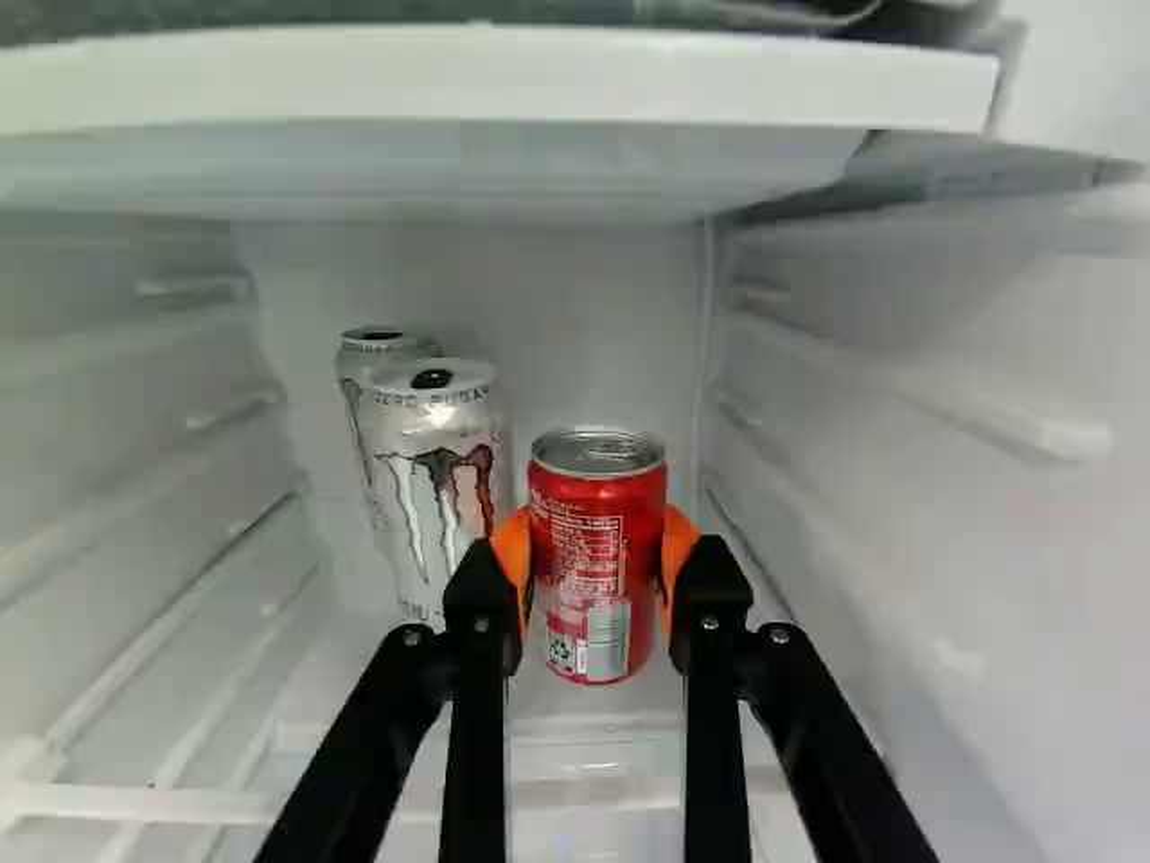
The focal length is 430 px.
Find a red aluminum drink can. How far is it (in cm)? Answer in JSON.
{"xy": [597, 480], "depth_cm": 16.0}
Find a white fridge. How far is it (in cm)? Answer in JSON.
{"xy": [840, 265], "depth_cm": 21.3}
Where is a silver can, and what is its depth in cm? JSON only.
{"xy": [433, 421], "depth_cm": 17.1}
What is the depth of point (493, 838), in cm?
7.9
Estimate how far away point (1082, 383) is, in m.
0.11
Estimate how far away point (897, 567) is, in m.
0.18
